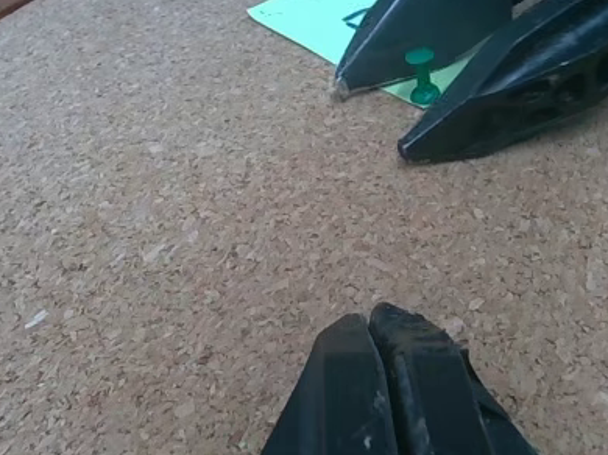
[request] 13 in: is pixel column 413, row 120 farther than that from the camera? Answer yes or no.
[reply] no
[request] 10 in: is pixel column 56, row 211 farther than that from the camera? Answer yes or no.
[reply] no
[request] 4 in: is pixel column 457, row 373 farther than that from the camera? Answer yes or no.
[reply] no
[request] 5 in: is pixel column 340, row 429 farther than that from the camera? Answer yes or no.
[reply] no
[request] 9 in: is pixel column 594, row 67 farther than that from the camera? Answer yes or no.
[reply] no
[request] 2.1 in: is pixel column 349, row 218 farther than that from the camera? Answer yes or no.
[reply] yes
